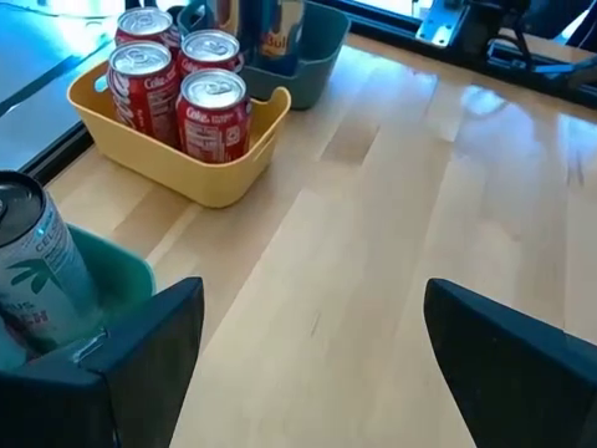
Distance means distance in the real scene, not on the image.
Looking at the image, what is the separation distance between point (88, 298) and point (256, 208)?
19.5cm

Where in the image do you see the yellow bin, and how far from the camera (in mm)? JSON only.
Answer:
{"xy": [190, 168], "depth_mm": 362}

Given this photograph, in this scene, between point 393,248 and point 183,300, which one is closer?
point 183,300

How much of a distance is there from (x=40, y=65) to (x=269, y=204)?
209.4cm

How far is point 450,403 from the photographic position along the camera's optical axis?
0.333 metres

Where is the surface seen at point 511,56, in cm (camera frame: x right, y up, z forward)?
(33.8, 26.7, 66.9)

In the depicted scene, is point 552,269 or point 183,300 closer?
point 183,300

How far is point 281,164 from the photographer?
0.472m

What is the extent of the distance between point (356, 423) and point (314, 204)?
219mm

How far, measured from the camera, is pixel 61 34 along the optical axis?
2105mm

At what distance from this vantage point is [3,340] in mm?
232

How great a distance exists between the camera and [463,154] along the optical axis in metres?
0.527

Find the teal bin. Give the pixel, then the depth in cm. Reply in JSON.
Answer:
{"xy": [120, 280], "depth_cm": 30.9}

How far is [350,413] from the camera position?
0.317 meters

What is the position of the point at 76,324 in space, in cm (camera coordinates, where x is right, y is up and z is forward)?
(-15.7, -7.1, 27.1)

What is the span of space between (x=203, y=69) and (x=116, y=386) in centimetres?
35.7

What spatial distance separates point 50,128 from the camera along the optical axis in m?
1.618

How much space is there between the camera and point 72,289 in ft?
0.822
